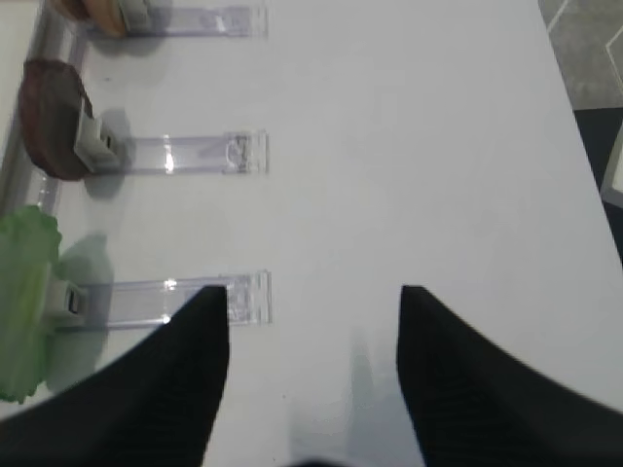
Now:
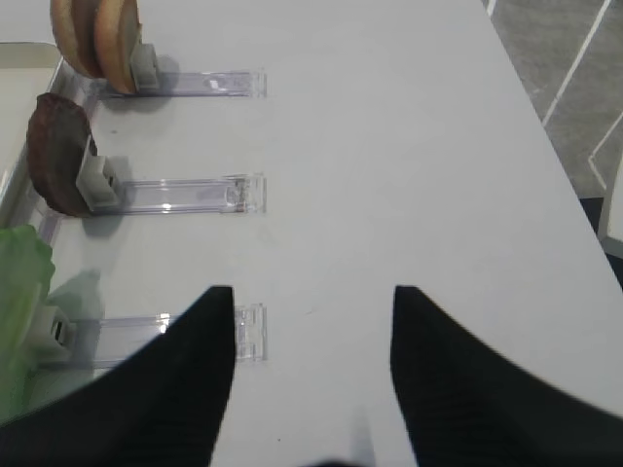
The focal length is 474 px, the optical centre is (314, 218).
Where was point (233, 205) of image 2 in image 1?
[235, 165]
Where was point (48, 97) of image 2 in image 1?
[36, 66]
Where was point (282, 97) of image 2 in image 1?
[284, 37]
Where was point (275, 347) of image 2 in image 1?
[278, 313]
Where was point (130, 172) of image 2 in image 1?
[128, 127]
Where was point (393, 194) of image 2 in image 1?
[398, 152]
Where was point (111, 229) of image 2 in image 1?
[113, 189]
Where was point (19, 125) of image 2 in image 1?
[9, 72]
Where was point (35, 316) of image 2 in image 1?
[48, 291]
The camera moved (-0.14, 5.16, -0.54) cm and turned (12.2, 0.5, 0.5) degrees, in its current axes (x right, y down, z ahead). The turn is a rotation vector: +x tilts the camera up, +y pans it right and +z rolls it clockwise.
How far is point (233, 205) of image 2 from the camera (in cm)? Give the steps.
In image 1: (235, 165)
Lens distortion: small
With the camera's turn undone = (235, 165) rotated by (-12.2, -0.5, -0.5) degrees = (231, 267)
Parallax in y = 267 - 205 = 62 px
Pixels from centre = 267 - 218 = 49 px
Depth = (focal length * move down - pixels from centre * move ahead) / parallax = (474 * 5.16 - 49 * (-0.54)) / 62 = (2445.84 - (-26.46)) / 62 = 2472.3 / 62 = 39.9 cm
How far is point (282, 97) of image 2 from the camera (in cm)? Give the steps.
In image 1: (284, 37)
Lens distortion: small
With the camera's turn undone = (284, 37) rotated by (-12.2, -0.5, -0.5) degrees = (281, 146)
Parallax in y = 146 - 97 = 49 px
Pixels from centre = 146 - 218 = -72 px
Depth = (focal length * move down - pixels from centre * move ahead) / parallax = (474 * 5.16 - (-72) * (-0.54)) / 49 = (2445.84 - 38.88) / 49 = 2406.96 / 49 = 49.1 cm
